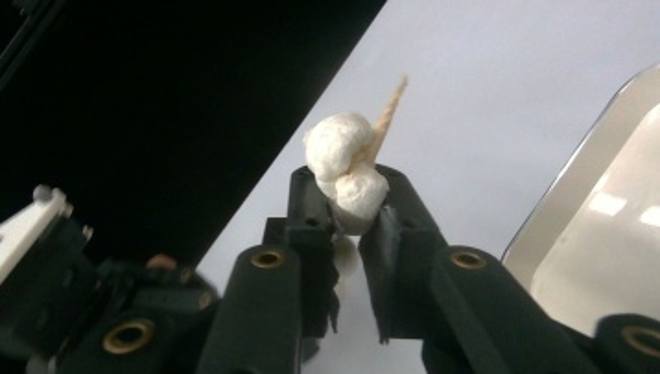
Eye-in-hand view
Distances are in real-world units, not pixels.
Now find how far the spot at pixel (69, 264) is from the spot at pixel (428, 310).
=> 15.5cm.
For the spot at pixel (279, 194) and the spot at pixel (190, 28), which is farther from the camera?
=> The spot at pixel (190, 28).
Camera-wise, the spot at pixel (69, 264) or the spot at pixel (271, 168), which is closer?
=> The spot at pixel (69, 264).
